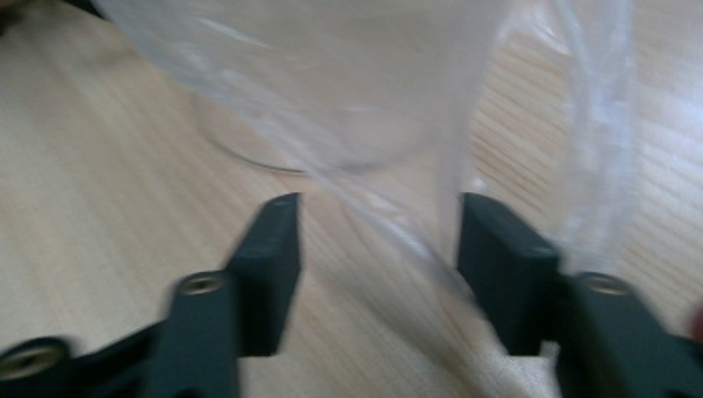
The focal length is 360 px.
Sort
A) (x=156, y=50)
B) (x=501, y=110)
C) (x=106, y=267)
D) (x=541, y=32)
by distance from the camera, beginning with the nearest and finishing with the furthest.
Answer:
(x=106, y=267), (x=501, y=110), (x=541, y=32), (x=156, y=50)

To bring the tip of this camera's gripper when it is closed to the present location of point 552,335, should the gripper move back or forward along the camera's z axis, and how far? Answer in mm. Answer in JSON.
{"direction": "back", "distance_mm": 44}

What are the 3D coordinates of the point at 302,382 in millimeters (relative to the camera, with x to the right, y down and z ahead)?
(-14, 54, 105)

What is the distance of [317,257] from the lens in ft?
0.416

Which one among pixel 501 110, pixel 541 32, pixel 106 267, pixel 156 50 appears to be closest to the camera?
pixel 106 267

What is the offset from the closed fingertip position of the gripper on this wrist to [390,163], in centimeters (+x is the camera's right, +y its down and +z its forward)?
(0.7, -2.0, 2.7)

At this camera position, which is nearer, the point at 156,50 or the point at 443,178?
the point at 443,178

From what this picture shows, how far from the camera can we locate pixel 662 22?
17.5 centimetres

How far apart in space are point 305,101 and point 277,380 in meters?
0.115

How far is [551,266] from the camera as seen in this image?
0.066 metres

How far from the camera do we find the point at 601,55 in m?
0.167

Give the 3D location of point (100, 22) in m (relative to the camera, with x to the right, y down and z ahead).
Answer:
(-0.157, -0.111, 0.225)

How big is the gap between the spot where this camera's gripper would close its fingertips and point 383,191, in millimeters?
28

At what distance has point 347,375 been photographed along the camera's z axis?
10.5 centimetres

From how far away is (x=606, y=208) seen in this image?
0.395ft

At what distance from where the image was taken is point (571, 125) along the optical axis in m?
0.147

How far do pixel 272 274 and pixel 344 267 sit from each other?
0.058 meters

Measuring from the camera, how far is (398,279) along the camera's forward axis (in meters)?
0.119

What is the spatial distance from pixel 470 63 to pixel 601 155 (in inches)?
2.72

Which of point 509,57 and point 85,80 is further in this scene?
point 85,80

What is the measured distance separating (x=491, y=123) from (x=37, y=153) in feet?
0.680

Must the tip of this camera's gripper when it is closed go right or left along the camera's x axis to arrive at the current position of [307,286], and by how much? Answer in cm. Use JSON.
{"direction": "left", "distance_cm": 2.3}

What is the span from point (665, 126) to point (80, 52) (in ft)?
0.975

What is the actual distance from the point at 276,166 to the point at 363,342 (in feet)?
0.255

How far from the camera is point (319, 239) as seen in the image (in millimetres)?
130

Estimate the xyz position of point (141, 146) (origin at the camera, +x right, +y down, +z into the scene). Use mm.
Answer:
(-95, -24, 163)
